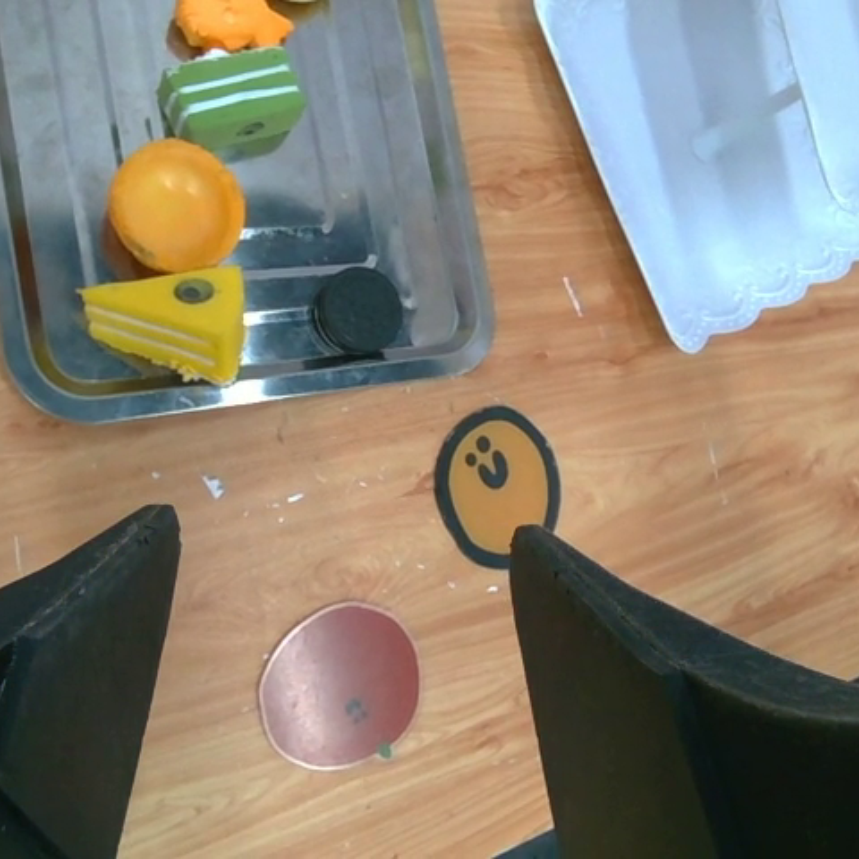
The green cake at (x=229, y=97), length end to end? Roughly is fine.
0.07 metres
